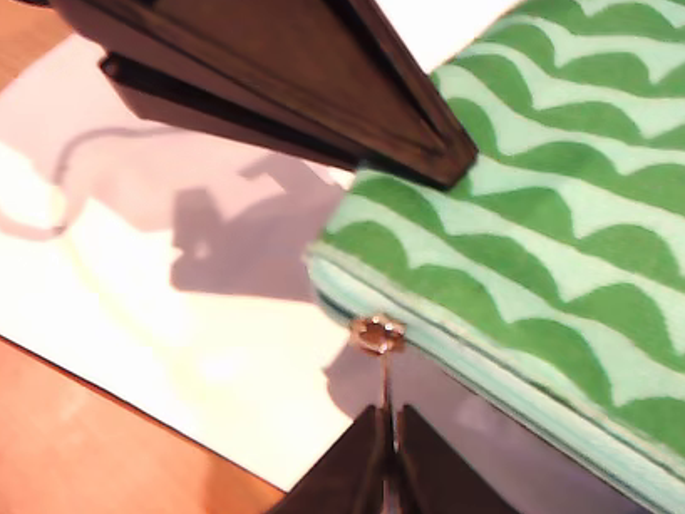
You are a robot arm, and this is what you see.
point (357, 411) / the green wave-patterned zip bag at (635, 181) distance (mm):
86
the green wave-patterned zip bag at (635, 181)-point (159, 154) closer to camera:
green wave-patterned zip bag at (635, 181)
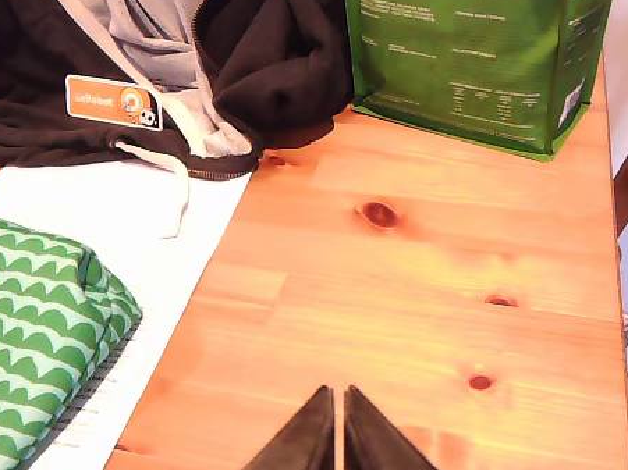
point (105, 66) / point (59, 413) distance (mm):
360
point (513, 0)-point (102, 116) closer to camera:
point (513, 0)
